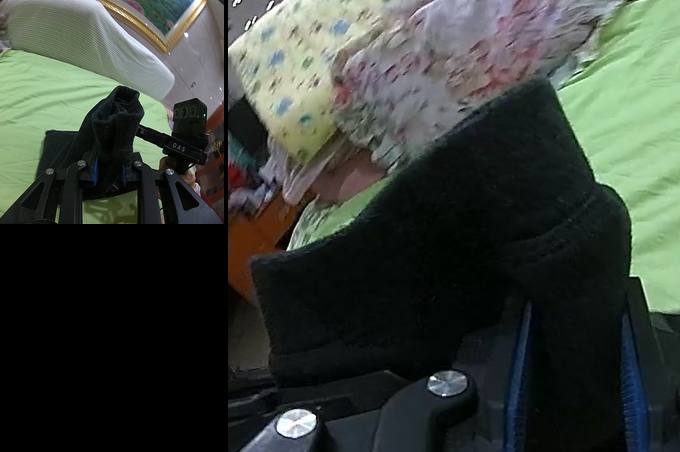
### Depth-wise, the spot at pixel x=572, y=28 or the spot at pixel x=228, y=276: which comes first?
The spot at pixel x=572, y=28.

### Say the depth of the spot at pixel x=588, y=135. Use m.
0.519 metres.

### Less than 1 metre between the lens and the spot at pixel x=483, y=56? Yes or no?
Yes.

